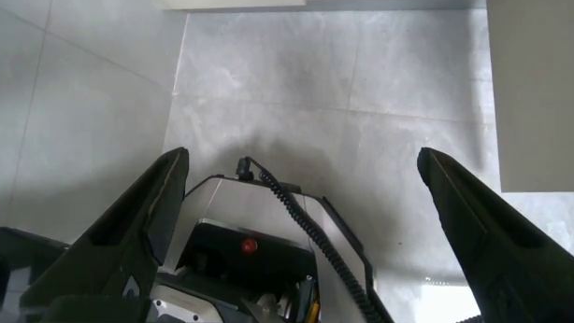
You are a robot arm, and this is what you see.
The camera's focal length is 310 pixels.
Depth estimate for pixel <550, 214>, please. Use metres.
0.66 m
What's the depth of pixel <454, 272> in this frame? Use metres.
0.70 m
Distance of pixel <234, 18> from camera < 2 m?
yes
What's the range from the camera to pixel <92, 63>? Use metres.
0.72 m
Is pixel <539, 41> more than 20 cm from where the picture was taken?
yes
